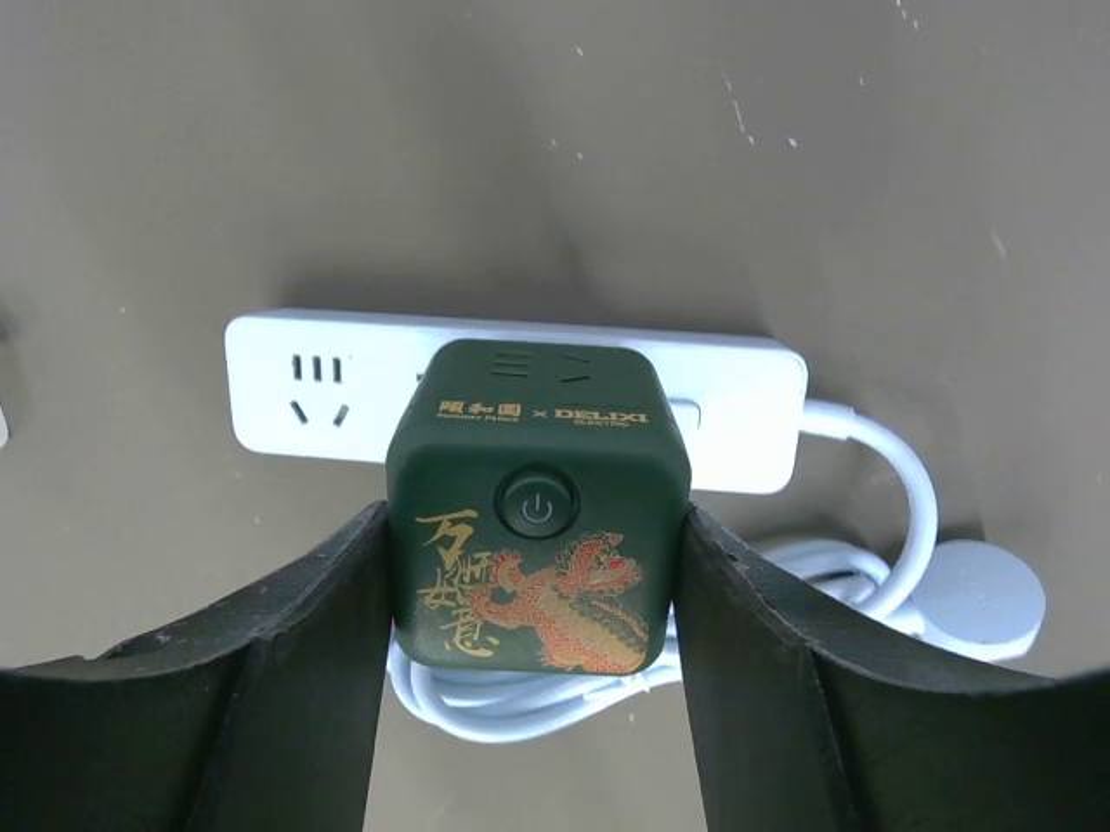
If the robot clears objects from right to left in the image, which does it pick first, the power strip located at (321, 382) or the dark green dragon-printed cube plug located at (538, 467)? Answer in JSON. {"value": "the dark green dragon-printed cube plug"}
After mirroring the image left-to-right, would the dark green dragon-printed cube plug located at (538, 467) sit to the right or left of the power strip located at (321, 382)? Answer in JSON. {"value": "left"}
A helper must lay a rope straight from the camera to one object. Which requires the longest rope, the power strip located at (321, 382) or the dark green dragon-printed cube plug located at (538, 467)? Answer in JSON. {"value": "the power strip"}
